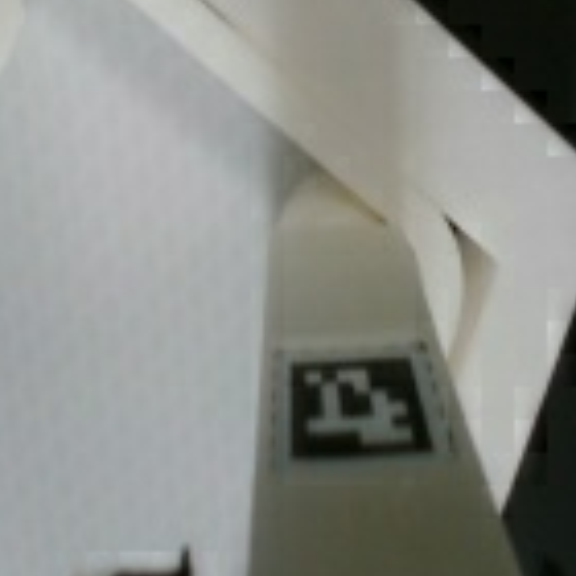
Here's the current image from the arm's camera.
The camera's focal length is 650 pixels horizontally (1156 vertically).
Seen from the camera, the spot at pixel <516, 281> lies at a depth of 15 centimetres.
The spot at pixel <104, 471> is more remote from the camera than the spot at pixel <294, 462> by 11 centimetres.
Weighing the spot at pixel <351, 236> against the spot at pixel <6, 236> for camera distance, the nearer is the spot at pixel <351, 236>.
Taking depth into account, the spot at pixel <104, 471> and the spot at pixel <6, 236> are 5 centimetres apart.
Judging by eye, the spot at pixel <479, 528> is 7 centimetres from the camera.
